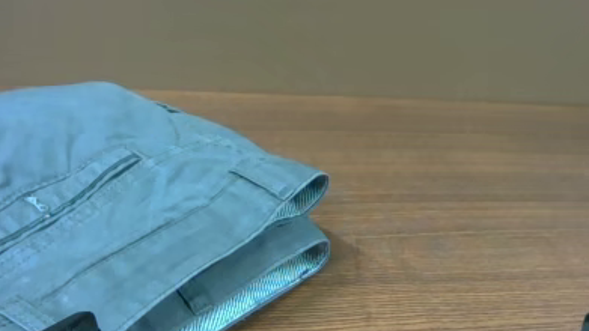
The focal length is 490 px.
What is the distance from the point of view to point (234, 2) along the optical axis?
56.5cm

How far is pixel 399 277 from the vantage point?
35.8 cm

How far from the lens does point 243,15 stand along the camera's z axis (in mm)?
573

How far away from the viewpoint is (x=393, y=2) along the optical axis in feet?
1.85

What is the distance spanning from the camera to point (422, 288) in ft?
1.15

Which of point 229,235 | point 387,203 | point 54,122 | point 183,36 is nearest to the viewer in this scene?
point 229,235

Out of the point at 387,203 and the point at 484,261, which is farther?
the point at 387,203

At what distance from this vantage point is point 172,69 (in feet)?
2.00

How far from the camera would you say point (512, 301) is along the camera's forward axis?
13.33 inches

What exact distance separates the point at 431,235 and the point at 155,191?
0.726 ft

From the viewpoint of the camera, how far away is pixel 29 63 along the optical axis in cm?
60.4

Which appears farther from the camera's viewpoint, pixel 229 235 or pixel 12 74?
pixel 12 74

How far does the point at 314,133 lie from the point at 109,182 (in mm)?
268

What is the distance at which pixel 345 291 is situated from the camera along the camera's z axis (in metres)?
0.35

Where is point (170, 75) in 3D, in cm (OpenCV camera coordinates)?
(-14.9, -10.9, 61.5)

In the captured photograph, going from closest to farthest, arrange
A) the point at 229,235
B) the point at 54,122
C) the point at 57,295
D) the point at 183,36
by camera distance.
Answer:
the point at 57,295
the point at 229,235
the point at 54,122
the point at 183,36

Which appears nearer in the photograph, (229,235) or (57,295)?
(57,295)

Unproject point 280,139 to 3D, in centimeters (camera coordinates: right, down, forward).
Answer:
(-1.3, -2.8, 53.2)

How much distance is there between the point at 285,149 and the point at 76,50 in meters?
0.28

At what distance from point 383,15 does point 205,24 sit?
20.8 centimetres

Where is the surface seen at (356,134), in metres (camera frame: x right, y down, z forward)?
(0.070, -0.035, 0.546)

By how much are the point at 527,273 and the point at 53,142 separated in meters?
0.36
